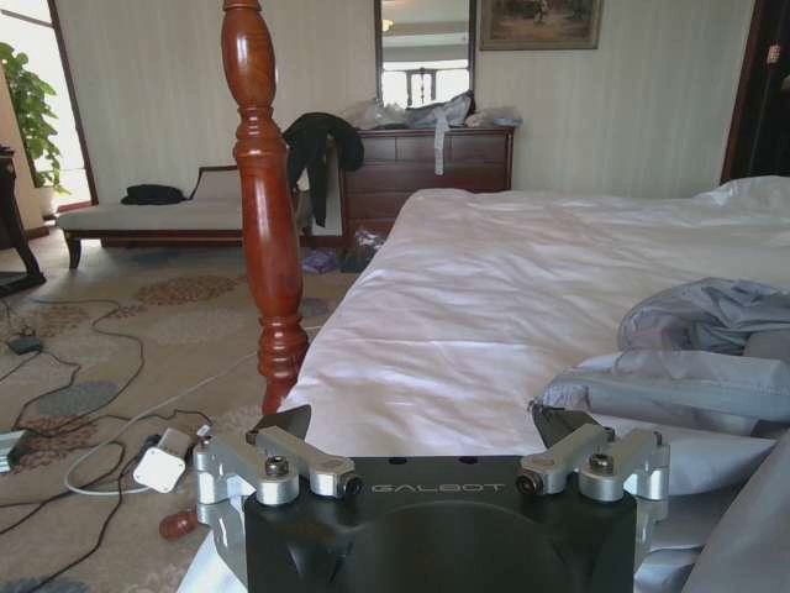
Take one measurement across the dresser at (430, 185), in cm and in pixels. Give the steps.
True span ≈ 115.9 cm
Edge pixels: (340, 188), (510, 183)
Apparent span = √((510 - 340)² + (188 - 183)²) = 170 px
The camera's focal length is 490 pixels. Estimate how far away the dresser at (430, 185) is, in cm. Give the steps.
Depth = focal length · true span / apparent span = 490 · 115.9 / 170 = 334.1 cm
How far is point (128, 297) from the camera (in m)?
2.789
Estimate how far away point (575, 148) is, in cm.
359.0
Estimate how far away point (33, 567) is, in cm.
102.3
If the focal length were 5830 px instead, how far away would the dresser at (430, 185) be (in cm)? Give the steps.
Depth = focal length · true span / apparent span = 5830 · 115.9 / 170 = 3974.7 cm
